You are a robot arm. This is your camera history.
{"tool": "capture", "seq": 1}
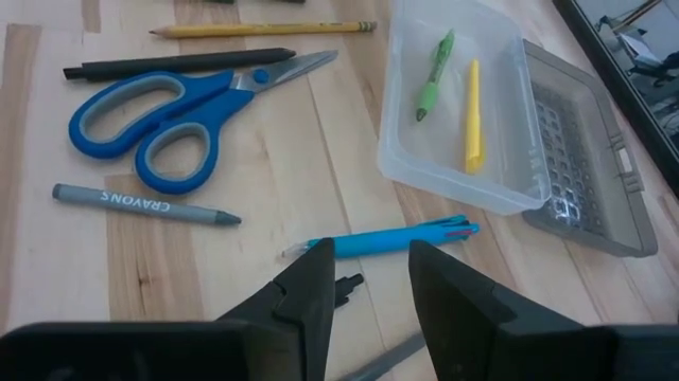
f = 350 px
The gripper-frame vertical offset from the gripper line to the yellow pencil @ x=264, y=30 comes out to 0.080m up.
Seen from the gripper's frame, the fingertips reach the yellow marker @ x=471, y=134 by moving 0.100m right, 0.000m up and 0.193m forward.
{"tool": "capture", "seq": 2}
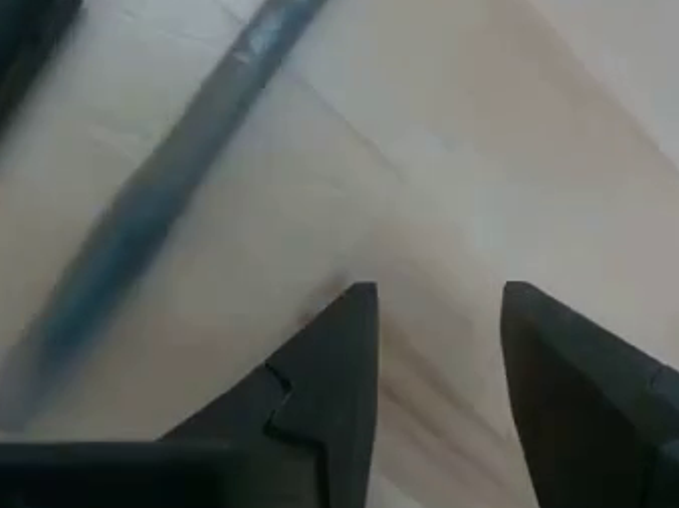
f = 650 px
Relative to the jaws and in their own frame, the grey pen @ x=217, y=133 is 0.038m left, 0.027m up and 0.010m forward.
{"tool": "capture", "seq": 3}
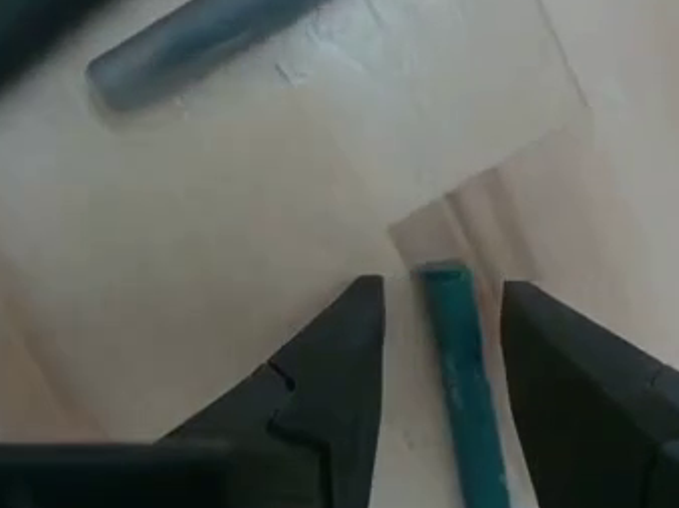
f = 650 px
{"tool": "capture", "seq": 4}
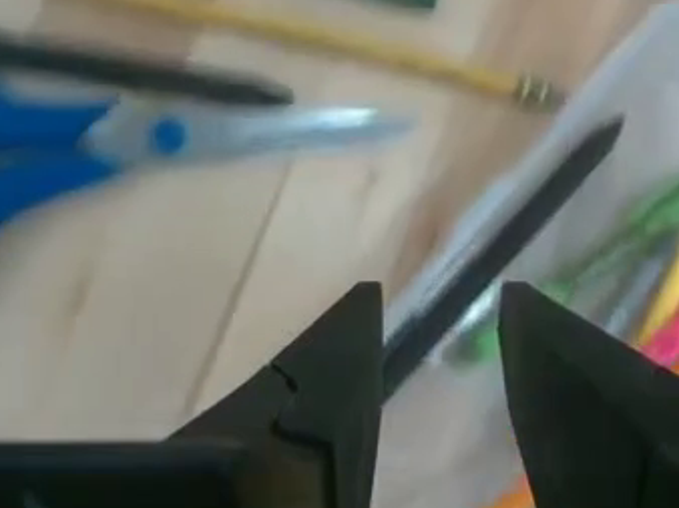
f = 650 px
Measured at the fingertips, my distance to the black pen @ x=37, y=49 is 0.154m.
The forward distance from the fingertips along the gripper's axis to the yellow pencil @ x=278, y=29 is 0.126m.
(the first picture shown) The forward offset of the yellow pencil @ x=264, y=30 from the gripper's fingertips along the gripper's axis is 0.195m.
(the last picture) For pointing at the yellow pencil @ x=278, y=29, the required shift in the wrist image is up.
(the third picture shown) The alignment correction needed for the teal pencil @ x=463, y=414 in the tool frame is 0.002m right and 0.011m down.
